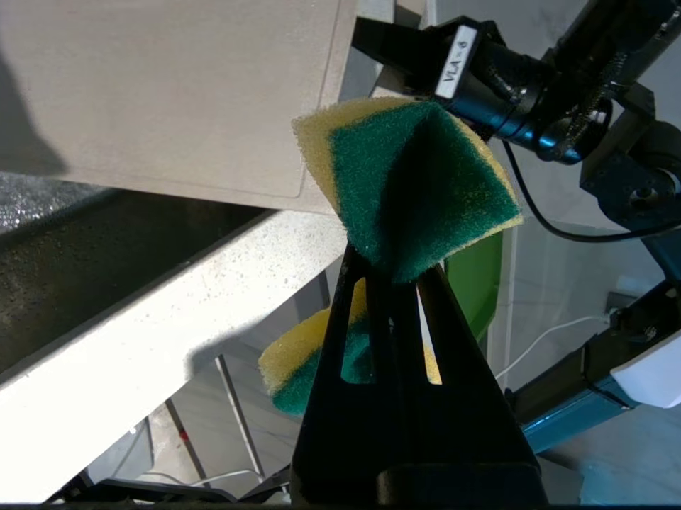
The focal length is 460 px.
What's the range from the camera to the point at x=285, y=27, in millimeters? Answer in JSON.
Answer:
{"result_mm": 307}
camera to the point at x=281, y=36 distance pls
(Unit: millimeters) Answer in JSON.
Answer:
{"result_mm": 308}
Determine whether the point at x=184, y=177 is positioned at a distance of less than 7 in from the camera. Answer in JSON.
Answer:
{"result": false}
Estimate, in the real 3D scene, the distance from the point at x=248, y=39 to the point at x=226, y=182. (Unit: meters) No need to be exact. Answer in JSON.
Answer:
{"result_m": 0.10}
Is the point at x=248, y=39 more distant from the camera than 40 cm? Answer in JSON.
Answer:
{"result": false}
